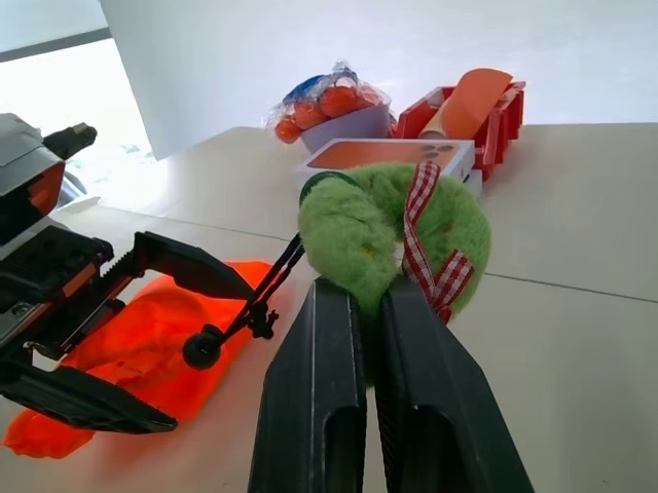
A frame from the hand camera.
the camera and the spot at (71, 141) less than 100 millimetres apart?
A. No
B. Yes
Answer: A
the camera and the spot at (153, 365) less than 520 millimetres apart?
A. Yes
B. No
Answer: A
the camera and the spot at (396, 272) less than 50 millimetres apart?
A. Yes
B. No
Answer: B
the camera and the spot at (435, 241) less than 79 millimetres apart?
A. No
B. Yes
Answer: A
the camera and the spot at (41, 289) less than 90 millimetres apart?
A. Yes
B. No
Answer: B
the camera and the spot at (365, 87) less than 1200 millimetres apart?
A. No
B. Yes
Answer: B
